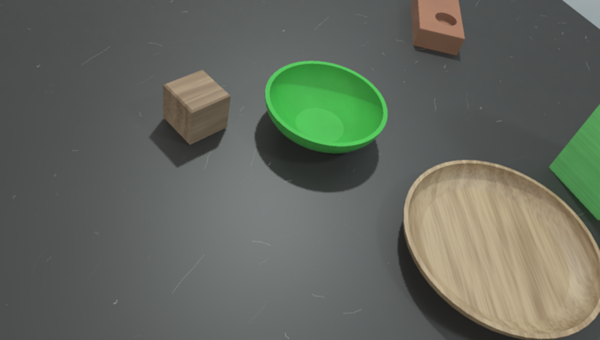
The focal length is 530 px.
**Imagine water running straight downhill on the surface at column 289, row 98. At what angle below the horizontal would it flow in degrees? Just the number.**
35

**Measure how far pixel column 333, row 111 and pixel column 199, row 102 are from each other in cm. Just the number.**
11.7

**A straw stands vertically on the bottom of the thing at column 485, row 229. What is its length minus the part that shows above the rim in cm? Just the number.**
1.4

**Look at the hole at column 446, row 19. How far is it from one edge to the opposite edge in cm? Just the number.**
2.3

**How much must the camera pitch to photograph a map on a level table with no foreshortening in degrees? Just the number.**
43

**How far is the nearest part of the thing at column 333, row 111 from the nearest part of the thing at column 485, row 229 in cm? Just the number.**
4.2

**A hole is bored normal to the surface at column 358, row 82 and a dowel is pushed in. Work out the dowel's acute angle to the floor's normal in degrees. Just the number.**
76

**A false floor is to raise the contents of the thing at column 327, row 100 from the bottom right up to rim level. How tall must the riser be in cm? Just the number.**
2.6

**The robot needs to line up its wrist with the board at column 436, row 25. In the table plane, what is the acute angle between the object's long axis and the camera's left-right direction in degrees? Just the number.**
83

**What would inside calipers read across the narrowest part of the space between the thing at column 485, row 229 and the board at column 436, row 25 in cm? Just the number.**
16.2

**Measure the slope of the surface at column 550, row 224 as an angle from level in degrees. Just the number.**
25

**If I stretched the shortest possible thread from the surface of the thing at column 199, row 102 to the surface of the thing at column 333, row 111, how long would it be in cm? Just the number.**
2.6

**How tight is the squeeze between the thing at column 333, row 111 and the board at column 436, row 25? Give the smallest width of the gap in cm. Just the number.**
11.9

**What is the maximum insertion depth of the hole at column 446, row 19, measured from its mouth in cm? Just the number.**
0.8

